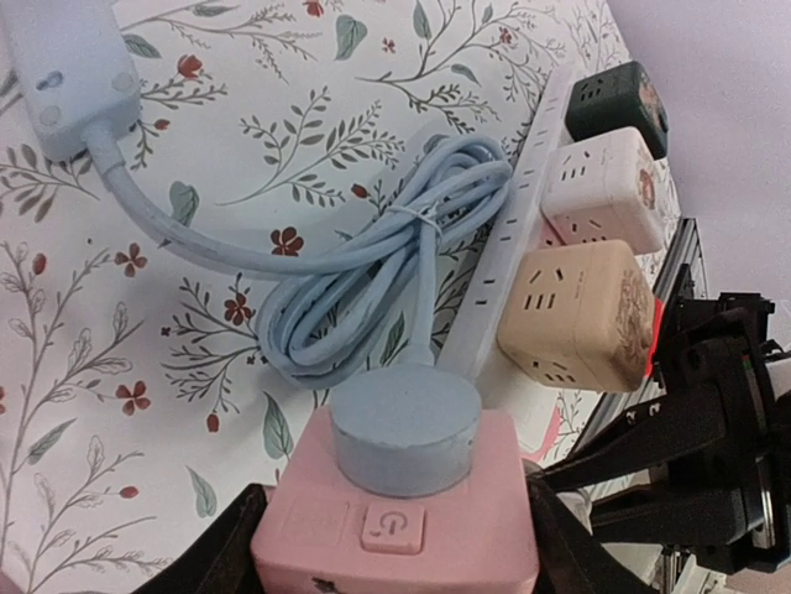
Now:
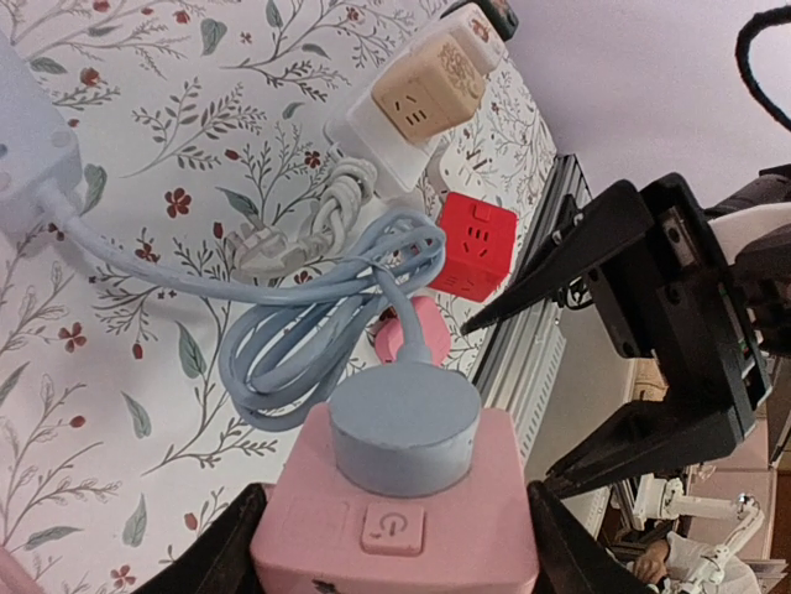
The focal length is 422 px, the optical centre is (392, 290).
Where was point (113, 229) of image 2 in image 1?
[199, 270]
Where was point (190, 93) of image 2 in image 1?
[317, 106]
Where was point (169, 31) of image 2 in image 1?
[297, 23]
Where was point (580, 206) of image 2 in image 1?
[693, 277]
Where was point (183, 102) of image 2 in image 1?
[307, 116]
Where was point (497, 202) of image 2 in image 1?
hidden
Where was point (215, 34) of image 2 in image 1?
[353, 35]
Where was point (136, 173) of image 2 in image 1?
[237, 201]
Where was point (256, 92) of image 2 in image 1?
[395, 115]
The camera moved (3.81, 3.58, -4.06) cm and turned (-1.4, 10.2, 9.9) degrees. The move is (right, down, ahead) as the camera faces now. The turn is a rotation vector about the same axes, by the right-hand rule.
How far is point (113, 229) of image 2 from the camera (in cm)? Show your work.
Match in image 1: (199, 270)
Lens distortion: too large to triangulate
Depth by eye: about 18.5 cm
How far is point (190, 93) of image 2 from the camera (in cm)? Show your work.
Match in image 1: (317, 106)
Lens distortion: too large to triangulate
Depth by eye: about 21.9 cm
